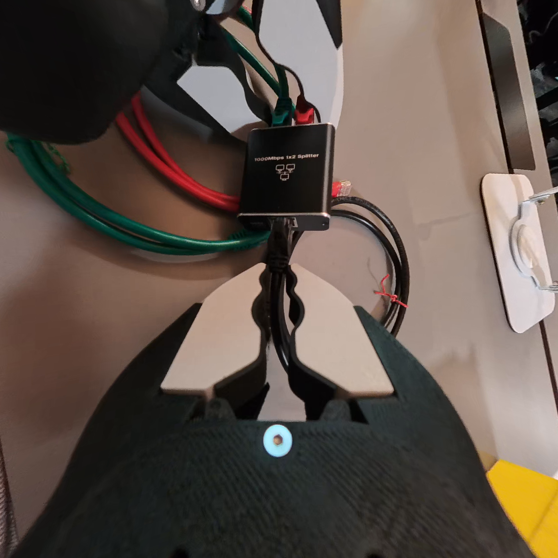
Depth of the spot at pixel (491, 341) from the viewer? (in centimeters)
Approx. 29.8 cm.
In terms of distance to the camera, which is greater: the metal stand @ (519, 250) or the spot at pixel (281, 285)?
The metal stand @ (519, 250).
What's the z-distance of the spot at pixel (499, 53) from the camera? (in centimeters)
Approx. 38.9 cm.
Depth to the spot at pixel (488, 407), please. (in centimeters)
Approx. 28.0 cm.
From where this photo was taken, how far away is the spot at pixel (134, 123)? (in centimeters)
Approx. 14.2 cm.
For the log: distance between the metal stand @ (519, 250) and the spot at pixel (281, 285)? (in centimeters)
Approx. 39.8 cm.
